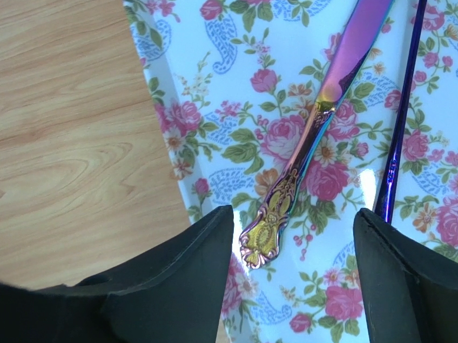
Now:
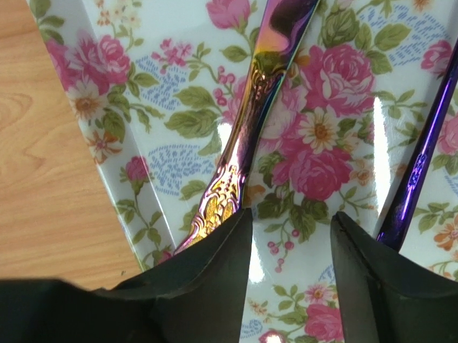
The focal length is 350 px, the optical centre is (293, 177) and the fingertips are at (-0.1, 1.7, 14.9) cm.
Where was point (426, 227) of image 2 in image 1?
[406, 215]
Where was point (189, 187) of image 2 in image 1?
[237, 198]
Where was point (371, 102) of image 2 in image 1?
[356, 130]
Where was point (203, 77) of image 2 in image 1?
[248, 122]
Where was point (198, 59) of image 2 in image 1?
[245, 111]
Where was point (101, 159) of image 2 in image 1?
[181, 177]
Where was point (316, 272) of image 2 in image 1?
[330, 258]
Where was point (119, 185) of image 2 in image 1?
[191, 196]
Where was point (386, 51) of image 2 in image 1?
[362, 98]
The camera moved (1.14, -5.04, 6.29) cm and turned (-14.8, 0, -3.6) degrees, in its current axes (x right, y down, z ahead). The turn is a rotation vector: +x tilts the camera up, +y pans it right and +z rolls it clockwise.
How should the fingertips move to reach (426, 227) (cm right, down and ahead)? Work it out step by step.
Match in image 1: (406, 215)
Lens distortion: small
Without the rotation = (406, 215) rotated by (14.8, 0, 3.6) degrees = (407, 131)
Disparity in y = 131 - 227 = -96 px
Pixels from centre = 131 - 177 = -46 px
Depth = (focal length * move down - pixels from centre * move ahead) / disparity = (350 * (-5.04) - (-46) * 6.29) / (-96) = (-1764 - (-289.34)) / (-96) = -1474.66 / (-96) = 15.4 cm
Right of the camera = (x - centre x) * depth / focal length = (426 - 293) * 15.4 / 350 = 5.9 cm
Down from the camera = (y - centre y) * depth / focal length = (227 - 177) * 15.4 / 350 = 2.2 cm
Offset = (right, down, depth) - fingertips = (5.9, 2.2, 15.4) - (-0.1, 1.7, 14.9) = (6.0, 0.5, 0.5) cm
Is that point where the fingertips would close? no
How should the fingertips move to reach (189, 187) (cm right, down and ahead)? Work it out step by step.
Match in image 1: (237, 198)
Lens distortion: small
Without the rotation = (237, 198) rotated by (14.8, 0, 3.6) degrees = (238, 103)
Disparity in y = 103 - 187 = -84 px
Pixels from centre = 103 - 177 = -74 px
Depth = (focal length * move down - pixels from centre * move ahead) / disparity = (350 * (-5.04) - (-74) * 6.29) / (-84) = (-1764 - (-465.46)) / (-84) = -1298.54 / (-84) = 15.5 cm
Right of the camera = (x - centre x) * depth / focal length = (189 - 293) * 15.5 / 350 = -4.6 cm
Down from the camera = (y - centre y) * depth / focal length = (187 - 177) * 15.5 / 350 = 0.4 cm
Offset = (right, down, depth) - fingertips = (-4.6, 0.4, 15.5) - (-0.1, 1.7, 14.9) = (-4.5, -1.3, 0.6) cm
Is that point where the fingertips would close? maybe
